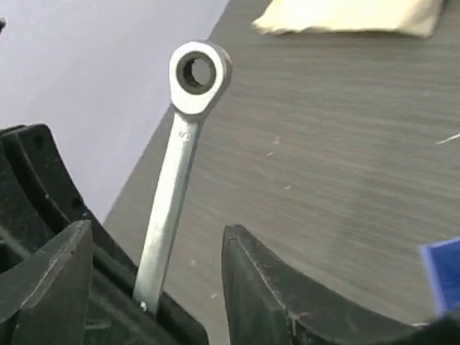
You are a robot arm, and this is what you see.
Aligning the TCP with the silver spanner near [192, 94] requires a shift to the right.
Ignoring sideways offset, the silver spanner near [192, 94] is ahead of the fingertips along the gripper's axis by 3 cm.
